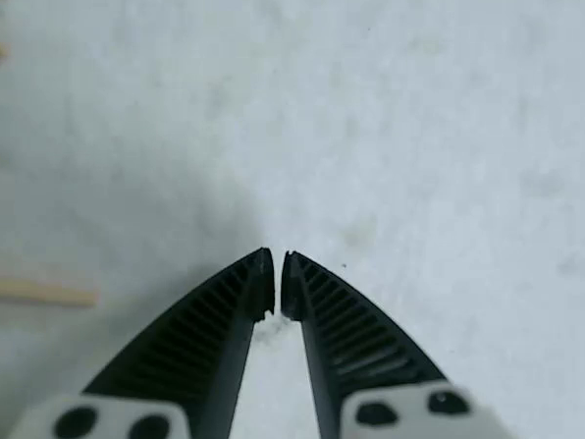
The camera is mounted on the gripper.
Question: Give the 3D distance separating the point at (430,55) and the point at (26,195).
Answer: 13.0 centimetres.

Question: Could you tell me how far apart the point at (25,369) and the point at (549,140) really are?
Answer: 18.7 centimetres.

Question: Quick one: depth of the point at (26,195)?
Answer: 11.6 centimetres.

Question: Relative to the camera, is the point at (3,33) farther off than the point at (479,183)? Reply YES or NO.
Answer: NO.

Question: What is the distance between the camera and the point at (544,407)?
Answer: 17.0 centimetres.

